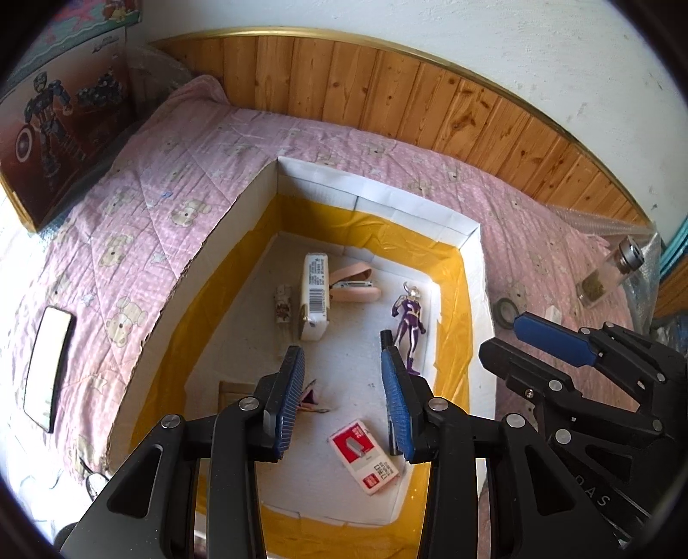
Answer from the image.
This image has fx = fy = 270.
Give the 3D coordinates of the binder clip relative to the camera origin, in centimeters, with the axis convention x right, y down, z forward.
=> (-2.9, 11.0, 24.0)
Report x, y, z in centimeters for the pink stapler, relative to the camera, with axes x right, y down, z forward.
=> (1.6, 0.2, 29.1)
